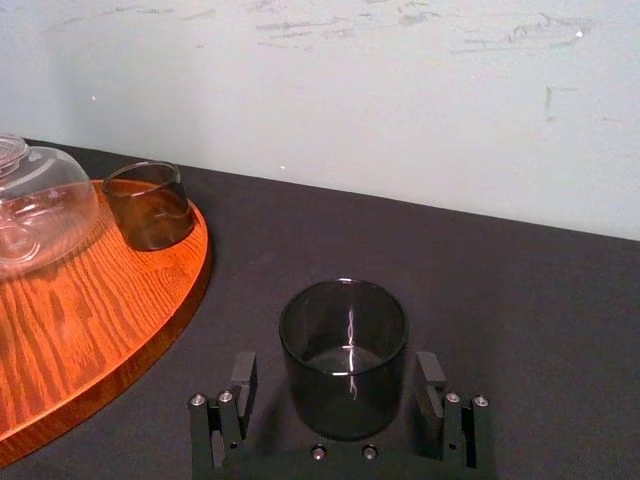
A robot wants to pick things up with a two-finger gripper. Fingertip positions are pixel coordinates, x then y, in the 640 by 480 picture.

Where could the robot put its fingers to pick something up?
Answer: [[265, 360], [425, 355]]

